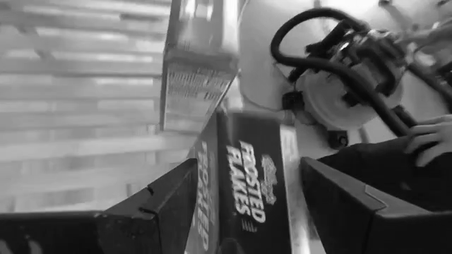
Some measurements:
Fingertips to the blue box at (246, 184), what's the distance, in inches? about 0.8 inches
